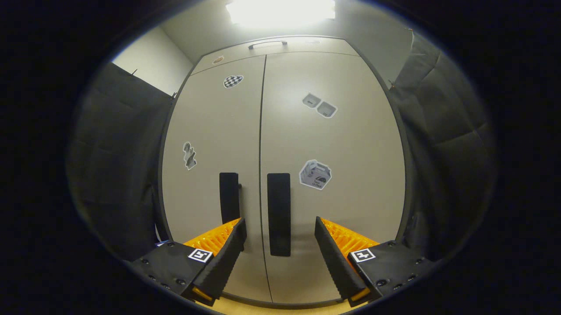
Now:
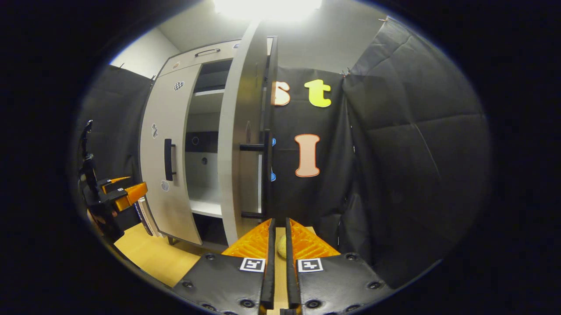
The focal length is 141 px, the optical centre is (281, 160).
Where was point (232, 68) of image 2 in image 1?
moved
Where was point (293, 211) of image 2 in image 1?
hidden
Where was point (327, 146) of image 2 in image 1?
hidden
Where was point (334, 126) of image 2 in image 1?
hidden
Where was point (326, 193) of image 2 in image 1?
hidden
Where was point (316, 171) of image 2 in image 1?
hidden
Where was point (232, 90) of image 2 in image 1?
moved
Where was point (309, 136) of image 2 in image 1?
hidden
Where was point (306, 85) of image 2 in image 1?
hidden
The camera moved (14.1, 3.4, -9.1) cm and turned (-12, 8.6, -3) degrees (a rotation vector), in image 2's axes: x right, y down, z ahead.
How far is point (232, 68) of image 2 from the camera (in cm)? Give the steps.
Match in image 1: it moved, so can't triangulate
Depth by eye ≈ 10.4 cm
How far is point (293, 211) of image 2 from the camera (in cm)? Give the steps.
Match in image 1: hidden, so can't triangulate
Depth by eye ≈ 85.7 cm
